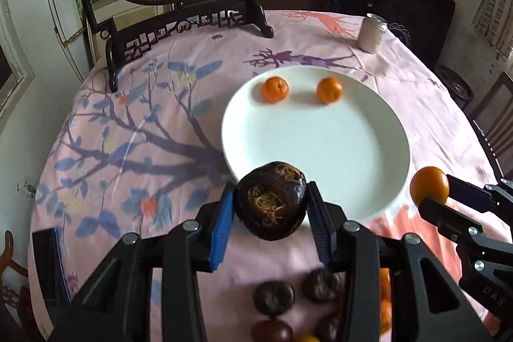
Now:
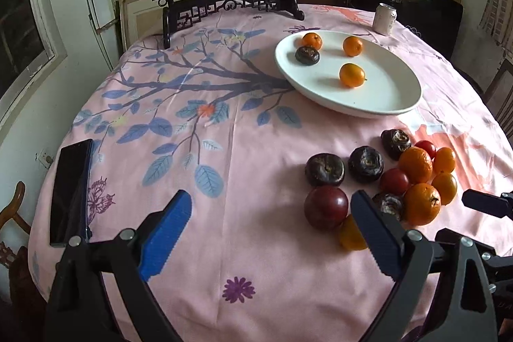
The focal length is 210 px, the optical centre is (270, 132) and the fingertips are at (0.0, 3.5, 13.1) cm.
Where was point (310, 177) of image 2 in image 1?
[257, 305]
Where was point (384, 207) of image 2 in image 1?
[331, 330]
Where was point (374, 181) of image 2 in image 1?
[328, 302]
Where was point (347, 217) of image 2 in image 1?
[297, 338]
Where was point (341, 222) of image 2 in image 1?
out of view
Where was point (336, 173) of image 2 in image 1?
[284, 302]
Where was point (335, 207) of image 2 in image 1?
[279, 340]
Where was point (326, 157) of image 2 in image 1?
[274, 287]
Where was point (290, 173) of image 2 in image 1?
[238, 293]
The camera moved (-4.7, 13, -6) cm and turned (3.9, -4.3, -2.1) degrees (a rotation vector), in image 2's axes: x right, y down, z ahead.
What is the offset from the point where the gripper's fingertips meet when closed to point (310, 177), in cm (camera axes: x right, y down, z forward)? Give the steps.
Match in image 1: (257, 305)
Lens distortion: too large to triangulate
Estimated depth ≈ 19.5 cm
Right of the camera = (x - centre x) * depth / focal length = (310 - 270) * 19.5 / 210 = 3.7 cm
Down from the camera = (y - centre y) * depth / focal length = (177 - 132) * 19.5 / 210 = 4.2 cm
From the fingertips = (right, down, depth) - fingertips = (3.7, 4.2, 19.5) - (0.0, 3.5, 13.1) = (3.7, 0.7, 6.4) cm
Between the fingers? no
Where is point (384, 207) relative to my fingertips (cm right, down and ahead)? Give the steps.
Match in image 1: (331, 330)
Lens distortion: too large to triangulate
Estimated depth ≈ 16.9 cm
Right of the camera ≈ 10.8 cm
Down from the camera ≈ 7.1 cm
From the fingertips = (right, down, depth) - fingertips = (10.8, 7.1, 16.9) - (0.0, 3.5, 13.1) = (10.8, 3.6, 3.8) cm
Between the fingers? no
